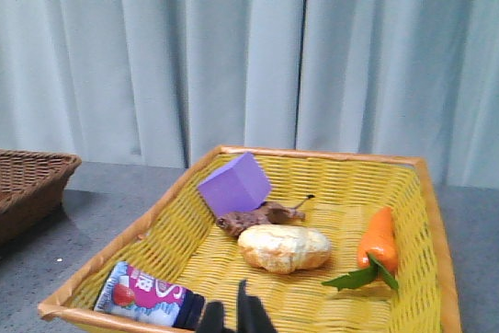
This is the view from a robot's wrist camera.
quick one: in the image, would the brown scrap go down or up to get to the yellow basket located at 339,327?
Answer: down
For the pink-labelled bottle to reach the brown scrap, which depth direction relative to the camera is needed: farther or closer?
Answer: farther
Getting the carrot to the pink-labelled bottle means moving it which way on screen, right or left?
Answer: left
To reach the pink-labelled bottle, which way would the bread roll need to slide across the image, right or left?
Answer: left
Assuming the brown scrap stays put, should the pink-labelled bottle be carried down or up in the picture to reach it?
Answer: up
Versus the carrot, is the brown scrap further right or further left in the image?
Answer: left
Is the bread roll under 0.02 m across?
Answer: No
